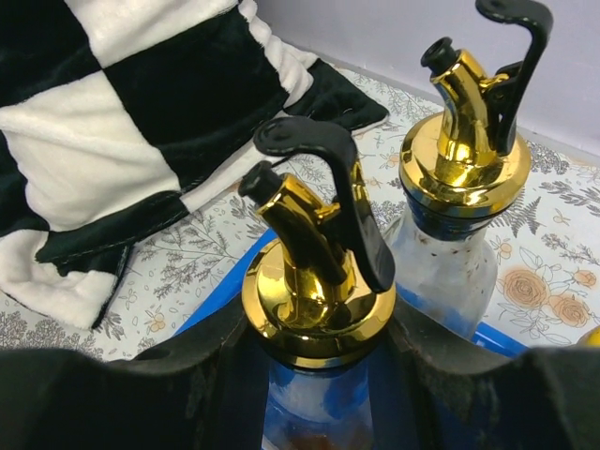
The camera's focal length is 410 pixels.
Prompt: Can you tell if the spot at x=418, y=104 is closer to the camera than the spot at x=59, y=335? True or false?
Response: False.

Prompt: Could you tell me how far apart the spot at x=59, y=335 and the spot at x=51, y=69 really are in mm?
Response: About 237 millimeters.

Prompt: How far apart, point to point, are the spot at x=214, y=173 and the spot at x=262, y=273 in mm?
Response: About 354 millimeters.

